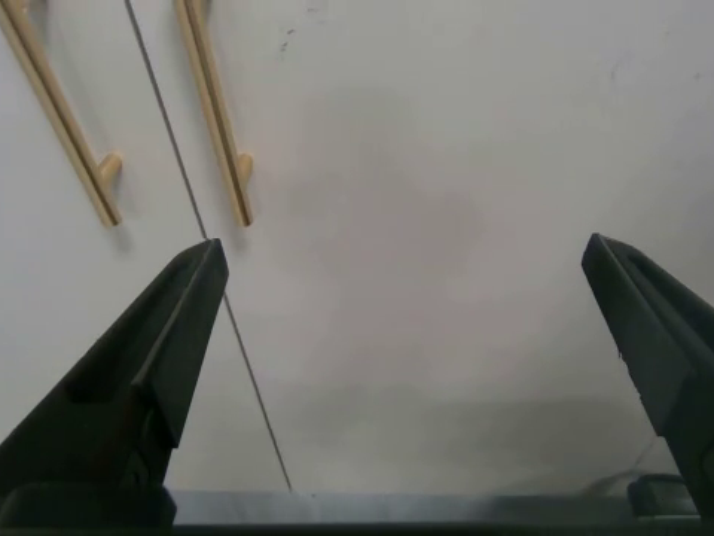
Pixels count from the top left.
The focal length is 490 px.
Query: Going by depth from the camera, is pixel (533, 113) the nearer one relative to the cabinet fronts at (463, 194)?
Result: Yes.
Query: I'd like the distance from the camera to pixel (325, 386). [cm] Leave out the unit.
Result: 42.7
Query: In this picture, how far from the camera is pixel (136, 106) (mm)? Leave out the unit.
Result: 248
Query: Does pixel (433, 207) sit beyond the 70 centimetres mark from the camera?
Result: No.
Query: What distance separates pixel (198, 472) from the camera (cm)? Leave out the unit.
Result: 56.4
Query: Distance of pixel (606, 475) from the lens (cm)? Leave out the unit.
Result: 55.6
